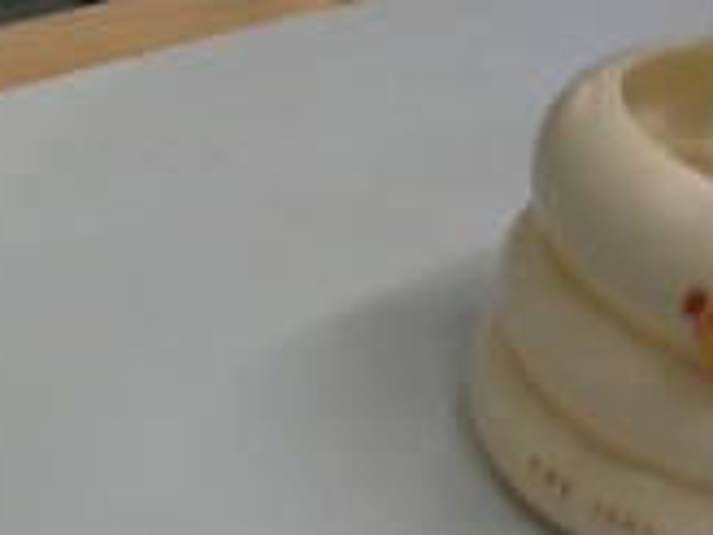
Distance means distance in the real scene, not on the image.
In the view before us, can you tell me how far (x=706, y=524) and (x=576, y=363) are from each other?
0.150 feet

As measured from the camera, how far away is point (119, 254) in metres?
0.304

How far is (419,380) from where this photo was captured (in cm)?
27.9

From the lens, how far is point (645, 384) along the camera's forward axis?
0.205 meters

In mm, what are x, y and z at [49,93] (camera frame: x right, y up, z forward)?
(-126, 72, 378)

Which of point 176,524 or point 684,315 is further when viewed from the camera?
point 176,524

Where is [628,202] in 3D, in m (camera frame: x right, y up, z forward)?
(0.051, 0.012, 0.195)

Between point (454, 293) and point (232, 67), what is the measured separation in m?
0.163

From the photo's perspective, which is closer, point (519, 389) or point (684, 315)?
point (684, 315)

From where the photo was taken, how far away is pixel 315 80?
0.414m

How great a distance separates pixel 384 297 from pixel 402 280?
12 mm

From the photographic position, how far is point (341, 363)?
0.279m

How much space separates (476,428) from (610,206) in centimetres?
9.1

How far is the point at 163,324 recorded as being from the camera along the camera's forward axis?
28.1 centimetres

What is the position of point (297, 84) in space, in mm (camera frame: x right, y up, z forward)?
(-27, 77, 410)

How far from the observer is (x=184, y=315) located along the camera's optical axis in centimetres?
28.5

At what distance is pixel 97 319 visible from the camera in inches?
10.93

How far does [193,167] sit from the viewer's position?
350 millimetres

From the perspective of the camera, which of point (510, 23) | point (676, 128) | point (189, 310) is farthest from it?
point (510, 23)

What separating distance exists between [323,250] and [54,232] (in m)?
0.091

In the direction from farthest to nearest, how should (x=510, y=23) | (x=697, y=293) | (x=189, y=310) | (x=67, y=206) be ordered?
(x=510, y=23), (x=67, y=206), (x=189, y=310), (x=697, y=293)

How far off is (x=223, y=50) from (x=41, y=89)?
0.285ft

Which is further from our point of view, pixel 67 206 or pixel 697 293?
pixel 67 206
